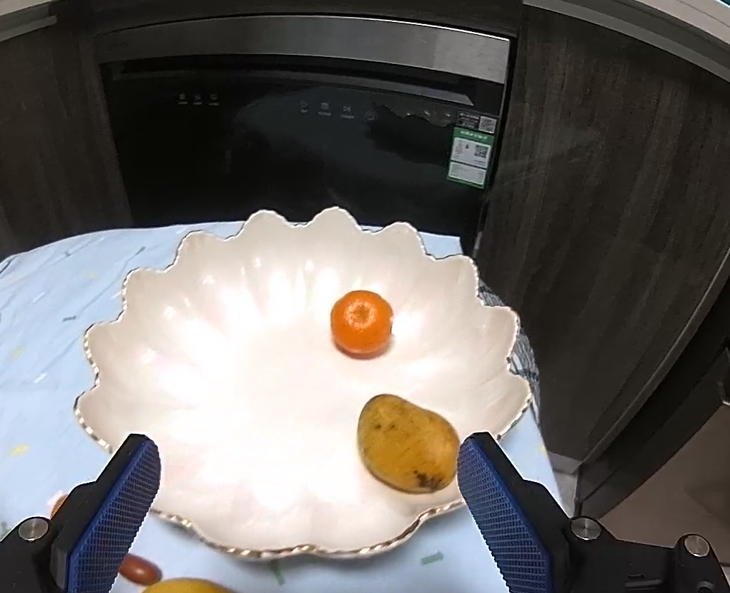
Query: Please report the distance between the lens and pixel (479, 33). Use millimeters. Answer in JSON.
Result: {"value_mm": 375}
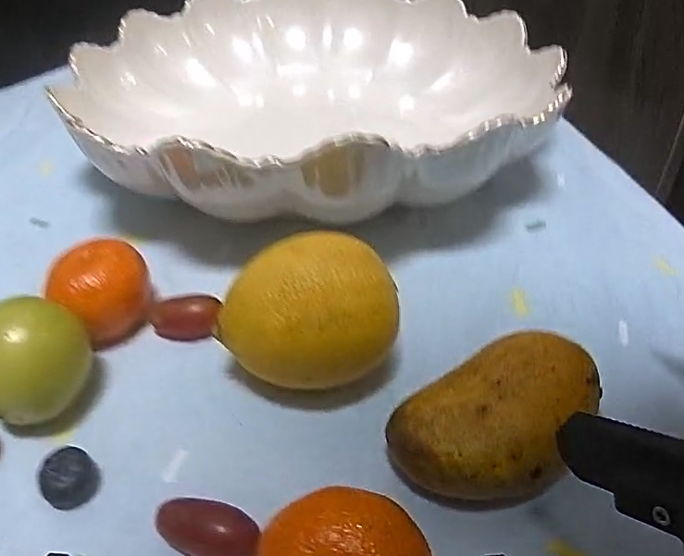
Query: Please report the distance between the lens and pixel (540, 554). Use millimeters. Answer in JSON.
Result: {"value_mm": 158}
